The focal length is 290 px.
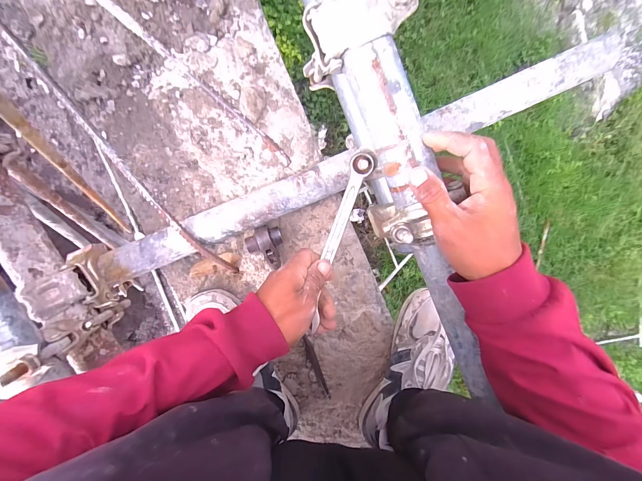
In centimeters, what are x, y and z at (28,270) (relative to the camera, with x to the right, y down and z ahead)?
(-32.1, 3.3, 31.8)

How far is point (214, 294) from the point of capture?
41.9 centimetres

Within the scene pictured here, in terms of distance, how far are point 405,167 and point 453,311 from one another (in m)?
0.148

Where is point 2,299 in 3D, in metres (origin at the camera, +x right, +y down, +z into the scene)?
(-0.301, 0.056, 0.273)

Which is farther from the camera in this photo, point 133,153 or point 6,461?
point 133,153

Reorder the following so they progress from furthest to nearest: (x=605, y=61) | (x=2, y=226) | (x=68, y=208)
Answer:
(x=68, y=208), (x=605, y=61), (x=2, y=226)

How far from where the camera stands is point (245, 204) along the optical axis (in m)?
0.391

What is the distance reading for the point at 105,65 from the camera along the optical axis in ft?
1.287

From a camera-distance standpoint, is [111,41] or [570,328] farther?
[111,41]

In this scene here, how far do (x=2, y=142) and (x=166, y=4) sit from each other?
0.264m

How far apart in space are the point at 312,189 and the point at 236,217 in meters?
0.110

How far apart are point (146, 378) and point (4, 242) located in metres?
0.258

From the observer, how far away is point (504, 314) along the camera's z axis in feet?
0.750

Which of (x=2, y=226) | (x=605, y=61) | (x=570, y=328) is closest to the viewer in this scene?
(x=570, y=328)

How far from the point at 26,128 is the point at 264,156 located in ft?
3.859

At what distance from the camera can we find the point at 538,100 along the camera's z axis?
38.3 centimetres

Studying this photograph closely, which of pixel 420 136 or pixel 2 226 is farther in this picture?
pixel 2 226

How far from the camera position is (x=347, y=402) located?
490 millimetres

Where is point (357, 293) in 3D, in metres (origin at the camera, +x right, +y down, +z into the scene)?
(0.059, 0.084, 0.458)

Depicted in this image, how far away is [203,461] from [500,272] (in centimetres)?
23.4

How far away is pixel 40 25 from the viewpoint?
0.393m

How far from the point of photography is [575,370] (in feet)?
0.734

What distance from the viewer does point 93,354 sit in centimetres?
33.8
